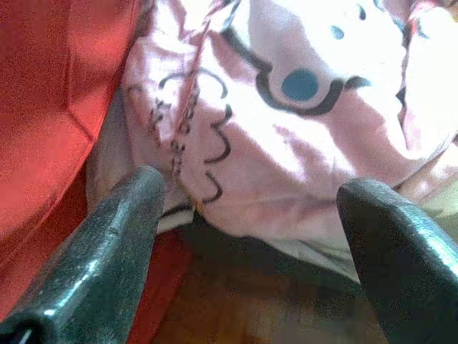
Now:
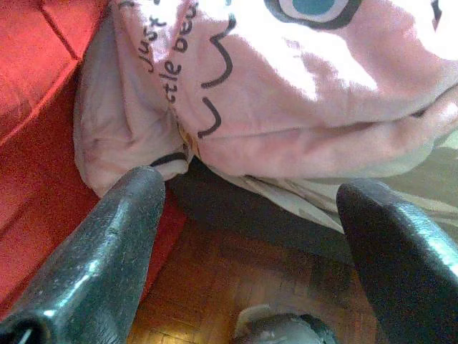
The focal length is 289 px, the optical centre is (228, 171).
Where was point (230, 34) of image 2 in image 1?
[227, 123]
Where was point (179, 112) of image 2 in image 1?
[185, 182]
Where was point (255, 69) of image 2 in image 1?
[250, 153]
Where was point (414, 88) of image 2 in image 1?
[389, 175]
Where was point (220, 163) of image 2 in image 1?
[223, 224]
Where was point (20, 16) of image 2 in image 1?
[47, 121]
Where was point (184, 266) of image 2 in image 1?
[191, 302]
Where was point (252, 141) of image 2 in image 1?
[251, 209]
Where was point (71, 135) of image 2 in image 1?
[84, 193]
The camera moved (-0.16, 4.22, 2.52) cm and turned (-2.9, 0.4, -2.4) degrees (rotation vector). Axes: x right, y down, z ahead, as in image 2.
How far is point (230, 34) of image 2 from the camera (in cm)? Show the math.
In image 1: (227, 123)
Lens distortion: small
Without the rotation = (227, 123) rotated by (2.9, -0.4, 2.4) degrees = (227, 108)
Shift in y = 108 − 34 = 74 px
Pixels from centre = 108 − 171 = -63 px
Depth = (focal length × move down − pixels from centre × move ahead) ÷ shift = (289 × 4.22 − (-63) × 2.52) ÷ 74 = (1219.58 − (-158.76)) ÷ 74 = 1378.34 ÷ 74 = 18.6 cm
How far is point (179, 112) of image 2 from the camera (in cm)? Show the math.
In image 1: (185, 182)
Lens distortion: small
Without the rotation = (185, 182) rotated by (2.9, -0.4, 2.4) degrees = (183, 166)
Shift in y = 166 − 112 = 54 px
Pixels from centre = 166 − 171 = -5 px
Depth = (focal length × move down − pixels from centre × move ahead) ÷ shift = (289 × 4.22 − (-5) × 2.52) ÷ 54 = (1219.58 − (-12.6)) ÷ 54 = 1232.18 ÷ 54 = 22.8 cm
